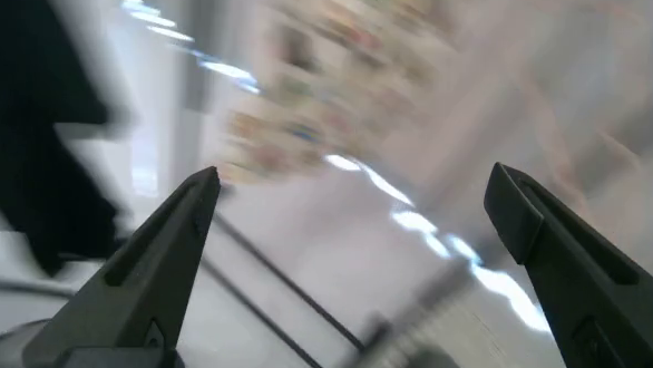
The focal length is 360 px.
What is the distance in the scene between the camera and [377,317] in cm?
116.1

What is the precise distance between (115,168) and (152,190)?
0.466ft

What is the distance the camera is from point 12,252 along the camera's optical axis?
3.081ft

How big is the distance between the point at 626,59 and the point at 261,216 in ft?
3.492

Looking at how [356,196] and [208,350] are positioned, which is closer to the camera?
[208,350]

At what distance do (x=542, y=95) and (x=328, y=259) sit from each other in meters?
0.789

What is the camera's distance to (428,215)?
1284mm

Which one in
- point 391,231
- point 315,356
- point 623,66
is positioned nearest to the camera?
point 623,66

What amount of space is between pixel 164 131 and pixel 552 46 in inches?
48.34

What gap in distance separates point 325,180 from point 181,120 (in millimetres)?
596

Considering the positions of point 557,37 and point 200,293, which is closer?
point 557,37

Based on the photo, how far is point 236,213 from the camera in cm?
122.6

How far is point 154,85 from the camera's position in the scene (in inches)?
56.25

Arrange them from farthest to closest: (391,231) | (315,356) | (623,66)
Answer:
(391,231), (315,356), (623,66)

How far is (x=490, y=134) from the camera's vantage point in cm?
101.2

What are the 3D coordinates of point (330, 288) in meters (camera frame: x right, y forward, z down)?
(0.013, 1.171, 0.338)

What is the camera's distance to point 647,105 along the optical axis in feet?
2.526

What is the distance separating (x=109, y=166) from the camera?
1168mm

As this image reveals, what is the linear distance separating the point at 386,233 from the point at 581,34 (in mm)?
832

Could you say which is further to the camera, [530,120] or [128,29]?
[128,29]

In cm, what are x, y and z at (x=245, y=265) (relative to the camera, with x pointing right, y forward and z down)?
(-25.3, 113.0, 25.6)

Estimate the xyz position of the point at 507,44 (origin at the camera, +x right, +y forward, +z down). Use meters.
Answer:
(0.463, 0.911, -0.358)

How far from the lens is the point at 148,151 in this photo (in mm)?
1248
